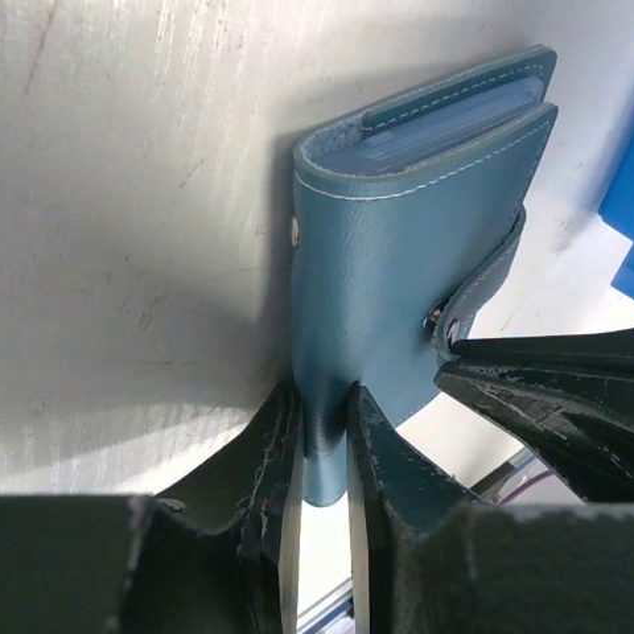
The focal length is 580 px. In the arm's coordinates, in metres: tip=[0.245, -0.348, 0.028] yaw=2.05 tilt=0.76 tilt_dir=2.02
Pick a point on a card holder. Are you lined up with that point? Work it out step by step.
Card holder: pixel (386, 264)
Spot straight below the gripper: (306, 376)
Gap right in the image ≈ 0.010 m
Gap up in the image ≈ 0.047 m
Image right, in the arm's axes = (cos(yaw), sin(yaw)) = (cos(2.05), sin(2.05)) = (-0.461, 0.887)
Image up, in the arm's axes = (-sin(yaw), cos(yaw)) = (-0.887, -0.461)
Move = gap right × image right + gap up × image up = 0.010 × (-0.461, 0.887) + 0.047 × (-0.887, -0.461) = (-0.046, -0.013) m
New position = tip + move = (0.245, -0.348) + (-0.046, -0.013) = (0.199, -0.361) m
Length of the move = √((-0.046)² + (-0.013)²) = 0.048 m
Lined up (within 0.02 m)? 0.048 ≥ 0.02, so no
